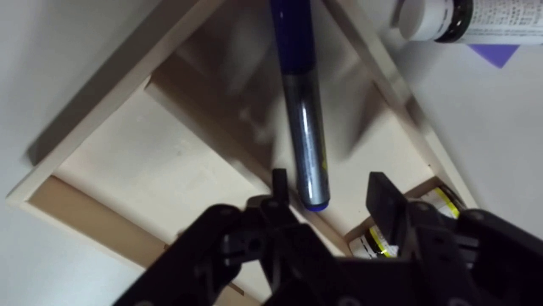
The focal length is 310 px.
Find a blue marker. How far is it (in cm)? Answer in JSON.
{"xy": [308, 127], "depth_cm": 16.3}
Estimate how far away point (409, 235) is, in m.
0.11
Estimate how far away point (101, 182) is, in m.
0.17
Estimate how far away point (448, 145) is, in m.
0.21
